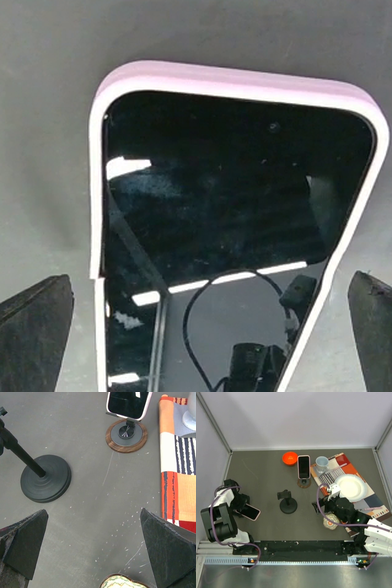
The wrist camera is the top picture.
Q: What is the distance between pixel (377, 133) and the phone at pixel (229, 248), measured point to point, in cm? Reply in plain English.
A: The real-world distance between pixel (377, 133) and the phone at pixel (229, 248) is approximately 5.4 centimetres.
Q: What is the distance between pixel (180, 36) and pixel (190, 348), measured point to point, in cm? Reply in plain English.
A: The real-world distance between pixel (180, 36) and pixel (190, 348) is approximately 11.2 centimetres.
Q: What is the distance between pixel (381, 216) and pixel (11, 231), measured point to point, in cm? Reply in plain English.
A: The real-world distance between pixel (381, 216) and pixel (11, 231) is approximately 11.7 centimetres.
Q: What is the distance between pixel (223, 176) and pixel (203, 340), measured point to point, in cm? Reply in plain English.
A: The real-world distance between pixel (223, 176) and pixel (203, 340) is approximately 7.3 centimetres.
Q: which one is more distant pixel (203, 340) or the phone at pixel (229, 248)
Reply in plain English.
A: Out of pixel (203, 340) and the phone at pixel (229, 248), the one further from the camera is pixel (203, 340).
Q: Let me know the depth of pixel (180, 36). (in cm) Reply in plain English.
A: The range from the camera to pixel (180, 36) is 11.6 centimetres.
